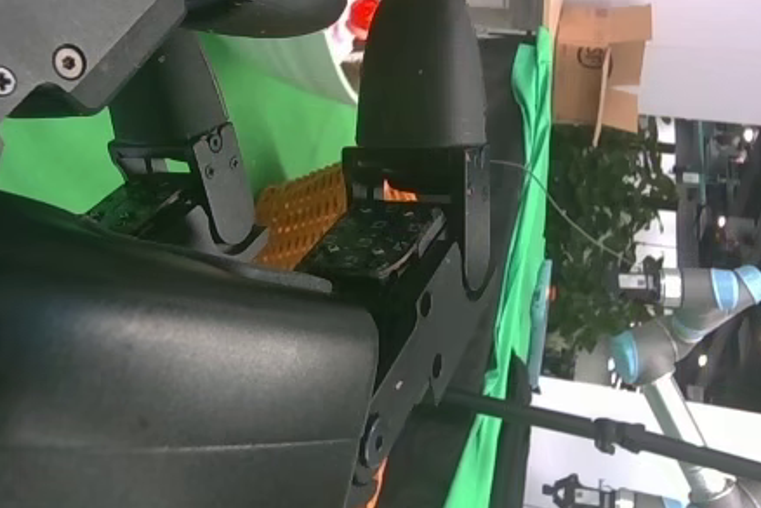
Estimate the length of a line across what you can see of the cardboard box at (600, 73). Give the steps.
True size ≈ 51.0 cm
Edge pixels: (598, 138), (604, 9)
Apparent size = √((604 − 598)² + (138 − 9)²) = 129 px
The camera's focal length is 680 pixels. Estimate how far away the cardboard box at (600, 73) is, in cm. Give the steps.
Distance = focal length × true size ÷ apparent size = 680 × 51.0 ÷ 129 = 268.8 cm
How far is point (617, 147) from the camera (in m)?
5.060
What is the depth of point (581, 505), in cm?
142.5
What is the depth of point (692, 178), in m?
5.871
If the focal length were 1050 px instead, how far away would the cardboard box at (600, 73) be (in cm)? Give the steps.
Distance = focal length × true size ÷ apparent size = 1050 × 51.0 ÷ 129 = 415.1 cm
